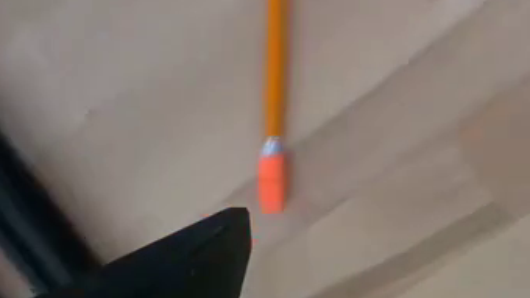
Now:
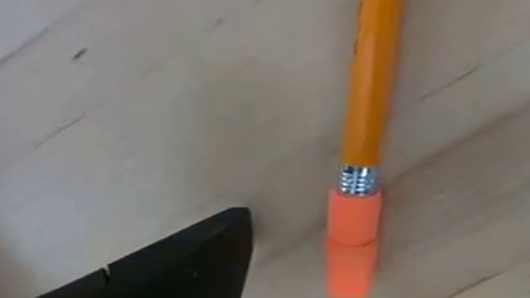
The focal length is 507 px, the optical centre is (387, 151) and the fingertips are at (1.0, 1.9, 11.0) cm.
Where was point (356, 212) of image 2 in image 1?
[271, 162]
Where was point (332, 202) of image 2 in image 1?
[260, 158]
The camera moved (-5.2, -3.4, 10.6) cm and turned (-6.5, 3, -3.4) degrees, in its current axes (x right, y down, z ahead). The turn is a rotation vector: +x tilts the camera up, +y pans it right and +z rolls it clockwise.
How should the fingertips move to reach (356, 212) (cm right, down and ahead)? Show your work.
Same point in image 1: (271, 162)
Lens distortion: small
With the camera's turn undone = (271, 162) rotated by (6.5, -3, 3.4) degrees = (243, 96)
Disparity in y = 96 - 212 = -116 px
Pixels from centre = 96 - 151 = -55 px
Depth = (focal length * move down - pixels from centre * move ahead) / disparity = (507 * (-3.4) - (-55) * 10.6) / (-116) = (-1723.8 - (-583)) / (-116) = -1140.8 / (-116) = 9.8 cm
Right of the camera = (x - centre x) * depth / focal length = (356 - 387) * 9.8 / 507 = -0.6 cm
Down from the camera = (y - centre y) * depth / focal length = (212 - 151) * 9.8 / 507 = 1.2 cm
From the fingertips = (right, down, depth) - fingertips = (-0.6, 1.2, 9.8) - (1.0, 1.9, 11.0) = (-1.6, -0.7, -1.2) cm
Between the fingers? maybe
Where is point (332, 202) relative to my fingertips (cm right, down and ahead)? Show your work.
Same point in image 1: (260, 158)
Lens distortion: small
With the camera's turn undone = (260, 158) rotated by (6.5, -3, 3.4) degrees = (232, 91)
Disparity in y = 91 - 202 = -111 px
Pixels from centre = 91 - 151 = -60 px
Depth = (focal length * move down - pixels from centre * move ahead) / disparity = (507 * (-3.4) - (-60) * 10.6) / (-111) = (-1723.8 - (-636)) / (-111) = -1087.8 / (-111) = 9.8 cm
Right of the camera = (x - centre x) * depth / focal length = (332 - 387) * 9.8 / 507 = -1.1 cm
Down from the camera = (y - centre y) * depth / focal length = (202 - 151) * 9.8 / 507 = 1.0 cm
From the fingertips = (right, down, depth) - fingertips = (-1.1, 1.0, 9.8) - (1.0, 1.9, 11.0) = (-2.1, -0.9, -1.2) cm
Between the fingers? maybe
